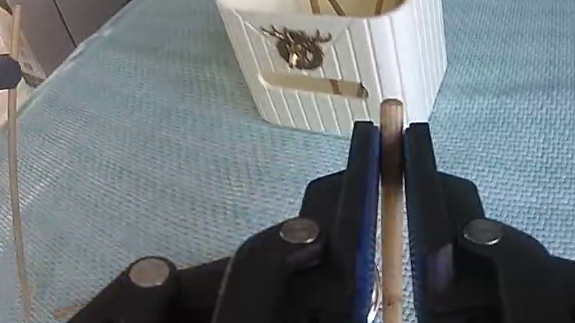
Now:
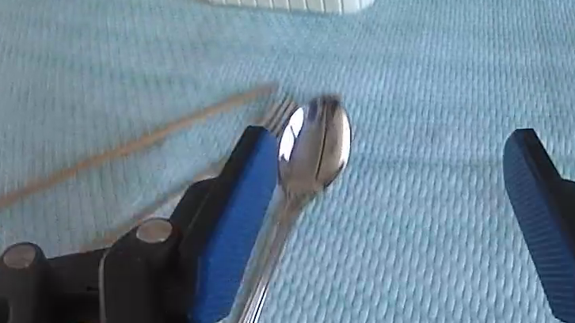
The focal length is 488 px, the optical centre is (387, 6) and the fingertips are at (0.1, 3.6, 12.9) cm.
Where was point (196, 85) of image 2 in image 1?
[248, 217]
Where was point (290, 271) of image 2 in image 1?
out of view
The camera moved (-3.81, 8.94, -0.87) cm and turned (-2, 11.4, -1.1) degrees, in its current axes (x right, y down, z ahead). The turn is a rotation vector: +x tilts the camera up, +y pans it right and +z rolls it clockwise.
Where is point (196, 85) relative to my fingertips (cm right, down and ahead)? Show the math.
Same point in image 1: (248, 217)
Lens distortion: too large to triangulate
Depth by eye ≈ 32.0 cm
Right of the camera ≈ -13.4 cm
Down from the camera ≈ 5.6 cm
From the fingertips = (right, down, depth) - fingertips = (-13.4, 5.6, 32.0) - (0.1, 3.6, 12.9) = (-13.5, 2.0, 19.1) cm
Between the fingers? no
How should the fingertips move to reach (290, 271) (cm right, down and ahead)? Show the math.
Same point in image 1: out of view, so can't triangulate
Depth by eye ≈ 21.0 cm
Right of the camera ≈ -4.8 cm
Down from the camera ≈ 12.9 cm
From the fingertips = (right, down, depth) - fingertips = (-4.8, 12.9, 21.0) - (0.1, 3.6, 12.9) = (-4.9, 9.3, 8.1) cm
Between the fingers? no
